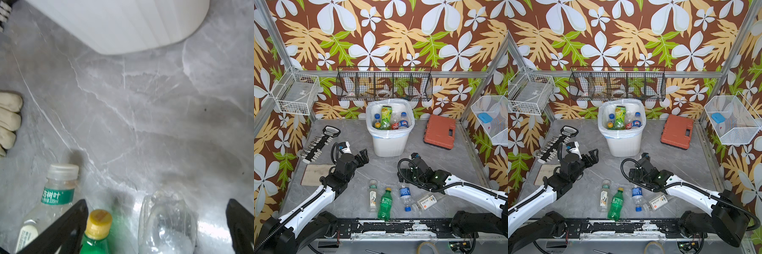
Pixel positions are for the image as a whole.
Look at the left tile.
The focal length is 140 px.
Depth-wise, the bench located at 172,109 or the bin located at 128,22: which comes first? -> The bin.
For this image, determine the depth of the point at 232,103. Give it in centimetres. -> 14.7 cm.
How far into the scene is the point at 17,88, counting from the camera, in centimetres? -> 38.1 cm.
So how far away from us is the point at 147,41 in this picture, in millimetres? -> 184 mm.
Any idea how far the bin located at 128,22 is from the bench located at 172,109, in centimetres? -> 10.6 cm.
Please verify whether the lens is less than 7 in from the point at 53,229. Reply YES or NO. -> YES.
